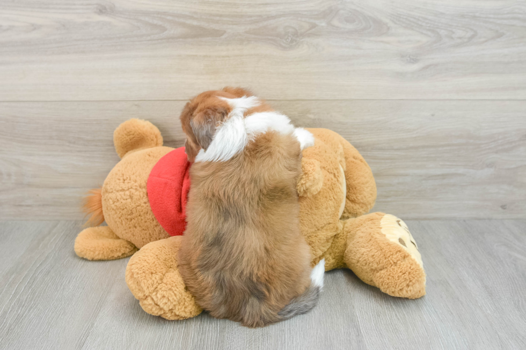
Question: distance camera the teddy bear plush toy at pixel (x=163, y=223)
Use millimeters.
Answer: 618

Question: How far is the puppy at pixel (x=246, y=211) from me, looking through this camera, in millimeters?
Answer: 529

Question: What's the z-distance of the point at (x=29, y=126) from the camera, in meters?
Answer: 0.720

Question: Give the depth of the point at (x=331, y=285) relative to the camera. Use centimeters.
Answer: 62.8

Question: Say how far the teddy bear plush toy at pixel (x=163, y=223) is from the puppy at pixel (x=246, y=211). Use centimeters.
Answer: 14.0

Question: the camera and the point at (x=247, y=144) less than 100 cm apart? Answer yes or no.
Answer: yes

